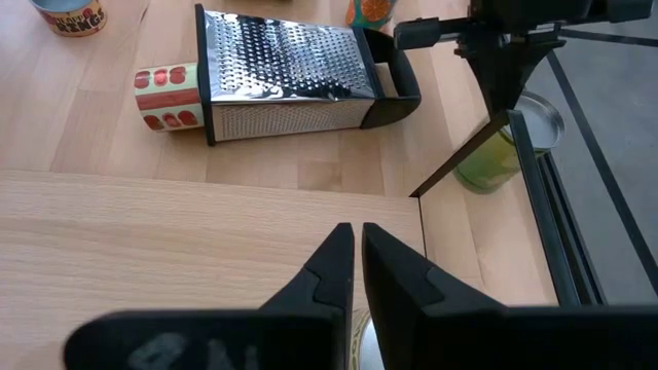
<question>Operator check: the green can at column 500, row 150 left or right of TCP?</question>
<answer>Right, I think.</answer>
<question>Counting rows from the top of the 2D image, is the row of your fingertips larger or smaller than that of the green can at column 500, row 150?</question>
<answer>The row number is larger for the fingertips.</answer>
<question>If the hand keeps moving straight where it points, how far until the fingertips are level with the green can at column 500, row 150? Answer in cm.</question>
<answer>Approximately 19.9 cm.</answer>
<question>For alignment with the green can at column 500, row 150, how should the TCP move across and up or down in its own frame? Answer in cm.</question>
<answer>It's 14.6 cm right and 2.3 cm down.</answer>
